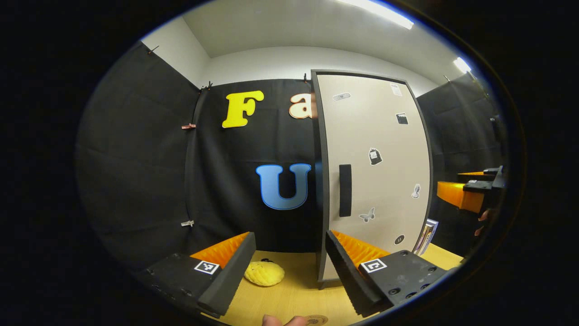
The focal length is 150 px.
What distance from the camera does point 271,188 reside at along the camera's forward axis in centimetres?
78.6

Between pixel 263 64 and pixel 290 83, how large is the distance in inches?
16.20

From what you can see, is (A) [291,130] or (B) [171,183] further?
(A) [291,130]

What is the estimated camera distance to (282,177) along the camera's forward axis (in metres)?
0.79

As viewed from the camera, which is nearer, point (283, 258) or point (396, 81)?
point (396, 81)

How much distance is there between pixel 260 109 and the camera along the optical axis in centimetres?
83.9

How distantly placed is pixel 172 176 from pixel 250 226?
1.801 feet

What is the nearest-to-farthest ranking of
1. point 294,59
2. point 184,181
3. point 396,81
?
point 396,81 → point 184,181 → point 294,59

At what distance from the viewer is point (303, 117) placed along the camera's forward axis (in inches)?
33.29

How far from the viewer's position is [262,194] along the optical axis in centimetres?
78.4

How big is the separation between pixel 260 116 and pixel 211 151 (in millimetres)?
391

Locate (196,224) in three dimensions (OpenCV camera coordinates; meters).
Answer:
(-0.561, 0.420, 0.683)

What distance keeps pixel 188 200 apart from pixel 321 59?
1.52 m

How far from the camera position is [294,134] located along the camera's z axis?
83.6 centimetres

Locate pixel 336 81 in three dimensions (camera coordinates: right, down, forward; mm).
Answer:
(168, -324, 405)

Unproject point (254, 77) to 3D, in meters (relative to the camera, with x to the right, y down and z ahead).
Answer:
(-0.265, -0.771, 0.925)

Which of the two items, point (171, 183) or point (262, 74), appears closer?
point (171, 183)

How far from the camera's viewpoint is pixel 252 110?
841 mm

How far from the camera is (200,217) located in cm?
70.8

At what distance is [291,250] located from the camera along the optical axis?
760 mm

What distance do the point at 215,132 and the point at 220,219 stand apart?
61.0 cm

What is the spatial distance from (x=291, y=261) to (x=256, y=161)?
2.177 feet

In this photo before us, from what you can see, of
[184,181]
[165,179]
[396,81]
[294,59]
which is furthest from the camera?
[294,59]
